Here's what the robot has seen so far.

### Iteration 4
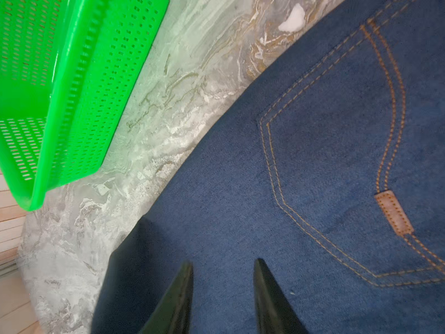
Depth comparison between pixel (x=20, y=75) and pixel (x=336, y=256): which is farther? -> pixel (x=20, y=75)
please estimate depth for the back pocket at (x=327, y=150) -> 13.9 cm
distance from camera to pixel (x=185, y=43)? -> 20.9 cm

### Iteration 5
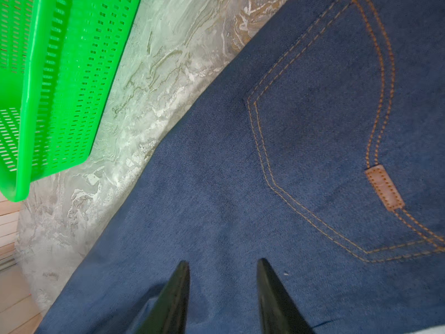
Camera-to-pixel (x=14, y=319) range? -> 64.4 cm

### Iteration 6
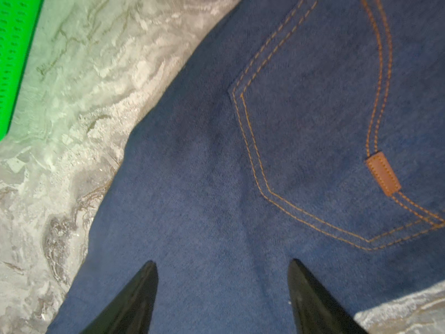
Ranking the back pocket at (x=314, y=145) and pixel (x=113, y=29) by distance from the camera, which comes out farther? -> pixel (x=113, y=29)
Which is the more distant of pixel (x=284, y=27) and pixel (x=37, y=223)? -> pixel (x=37, y=223)
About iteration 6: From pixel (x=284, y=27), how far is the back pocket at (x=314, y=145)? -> 7.3 cm
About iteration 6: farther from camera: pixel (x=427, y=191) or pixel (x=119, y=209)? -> pixel (x=119, y=209)

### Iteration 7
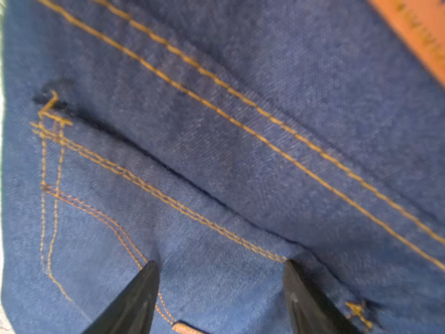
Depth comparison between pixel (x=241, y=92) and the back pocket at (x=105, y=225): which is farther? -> the back pocket at (x=105, y=225)
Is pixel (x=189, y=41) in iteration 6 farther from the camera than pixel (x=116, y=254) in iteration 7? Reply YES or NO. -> YES
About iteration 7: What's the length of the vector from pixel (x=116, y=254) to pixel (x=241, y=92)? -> 11.1 cm
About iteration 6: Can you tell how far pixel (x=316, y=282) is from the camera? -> 7.6 cm
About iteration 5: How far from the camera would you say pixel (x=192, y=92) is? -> 19.7 cm
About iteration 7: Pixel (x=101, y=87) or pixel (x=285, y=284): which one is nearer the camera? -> pixel (x=101, y=87)
